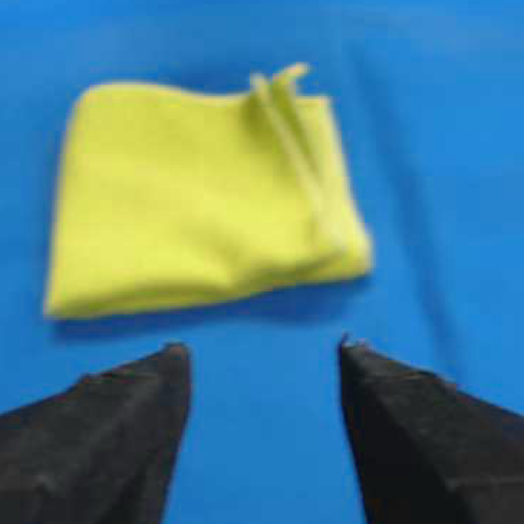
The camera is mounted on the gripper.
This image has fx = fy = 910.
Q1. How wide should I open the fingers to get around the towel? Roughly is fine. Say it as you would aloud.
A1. Fifteen centimetres.

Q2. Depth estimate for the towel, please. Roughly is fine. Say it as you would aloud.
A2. Forty-six centimetres.

